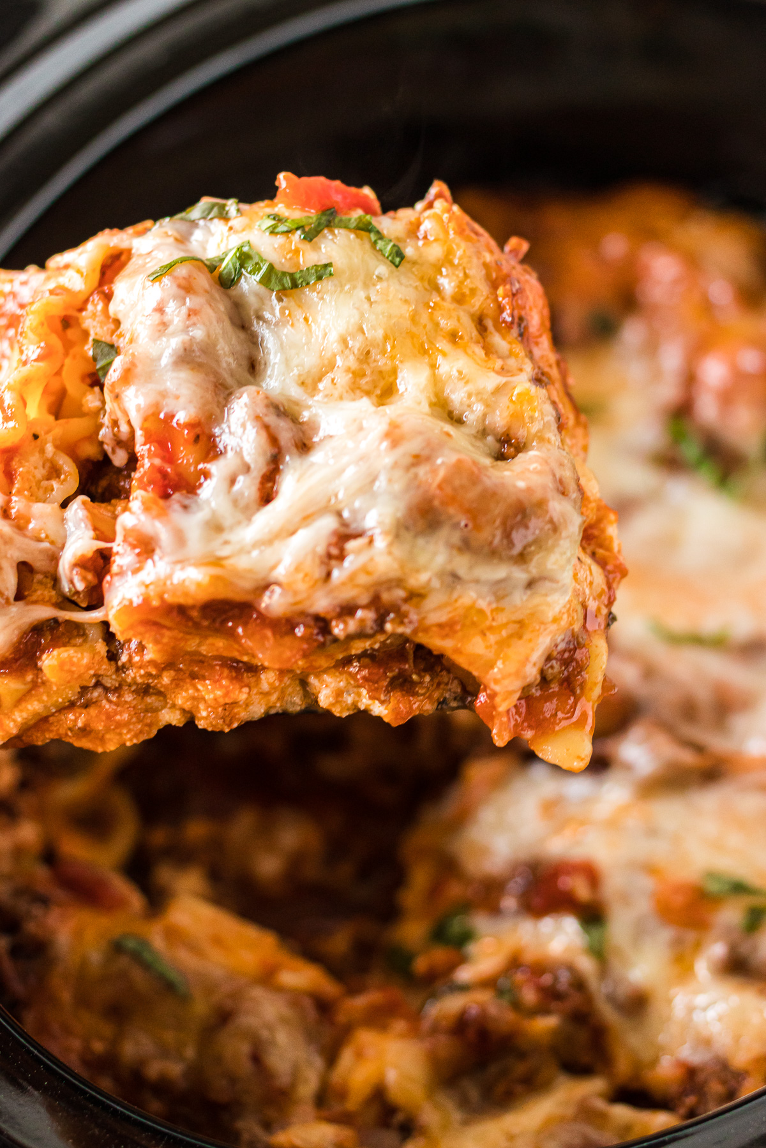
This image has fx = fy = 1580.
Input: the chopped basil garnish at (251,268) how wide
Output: 5 millimetres.
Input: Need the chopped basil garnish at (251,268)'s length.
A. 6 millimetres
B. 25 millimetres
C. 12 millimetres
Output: B
